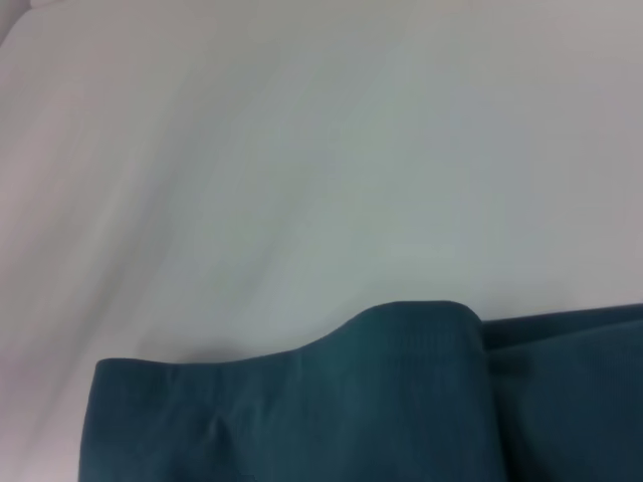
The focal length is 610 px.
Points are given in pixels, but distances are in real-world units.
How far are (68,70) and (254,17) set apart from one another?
25.2 cm

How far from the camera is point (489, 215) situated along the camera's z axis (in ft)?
0.848

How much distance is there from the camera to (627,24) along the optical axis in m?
0.262

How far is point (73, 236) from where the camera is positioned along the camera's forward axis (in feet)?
1.477

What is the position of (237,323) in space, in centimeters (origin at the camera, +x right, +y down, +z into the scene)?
(-4.6, 4.1, 31.3)

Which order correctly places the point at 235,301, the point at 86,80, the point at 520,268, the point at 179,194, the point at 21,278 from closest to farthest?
1. the point at 520,268
2. the point at 235,301
3. the point at 179,194
4. the point at 21,278
5. the point at 86,80

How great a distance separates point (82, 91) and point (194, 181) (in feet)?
0.768

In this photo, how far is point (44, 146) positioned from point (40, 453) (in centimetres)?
29.7

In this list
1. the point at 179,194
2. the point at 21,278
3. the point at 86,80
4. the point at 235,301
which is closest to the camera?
the point at 235,301

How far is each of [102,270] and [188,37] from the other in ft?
0.652

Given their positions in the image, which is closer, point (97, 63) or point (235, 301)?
point (235, 301)

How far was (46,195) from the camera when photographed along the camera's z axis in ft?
1.660

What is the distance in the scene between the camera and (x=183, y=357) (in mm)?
323

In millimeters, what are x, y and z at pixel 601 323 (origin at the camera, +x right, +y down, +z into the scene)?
(94, 27, 210)

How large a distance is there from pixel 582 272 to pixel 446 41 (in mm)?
151

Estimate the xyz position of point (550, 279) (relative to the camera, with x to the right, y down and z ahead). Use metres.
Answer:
(0.084, 0.013, 0.232)

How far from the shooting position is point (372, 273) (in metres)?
0.280

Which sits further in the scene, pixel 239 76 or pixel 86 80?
pixel 86 80

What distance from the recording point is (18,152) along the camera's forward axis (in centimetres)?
57.9

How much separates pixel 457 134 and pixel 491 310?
9.2 centimetres

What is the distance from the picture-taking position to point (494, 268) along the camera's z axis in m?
0.246

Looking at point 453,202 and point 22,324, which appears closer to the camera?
point 453,202

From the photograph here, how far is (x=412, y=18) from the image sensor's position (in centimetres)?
34.2
